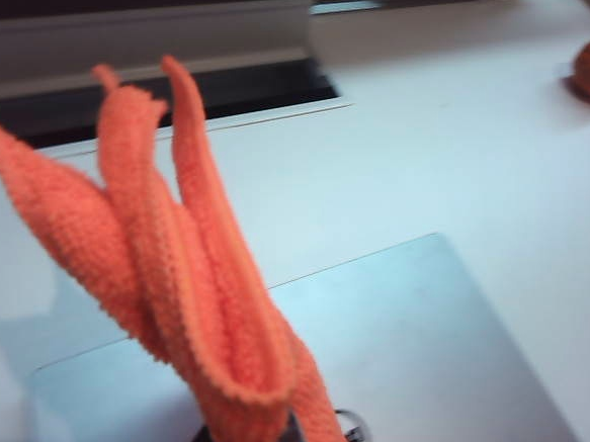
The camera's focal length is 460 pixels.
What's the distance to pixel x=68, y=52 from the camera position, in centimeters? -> The camera is 43.8 cm from pixel x=68, y=52.
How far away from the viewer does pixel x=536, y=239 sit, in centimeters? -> It's about 44.8 cm away.
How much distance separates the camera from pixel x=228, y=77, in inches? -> Close to 19.5 in.
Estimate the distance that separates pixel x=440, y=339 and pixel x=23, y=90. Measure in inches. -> About 16.9 in.
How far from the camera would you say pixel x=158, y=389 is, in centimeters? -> About 28.9 cm from the camera.
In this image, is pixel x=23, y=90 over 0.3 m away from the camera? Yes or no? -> yes
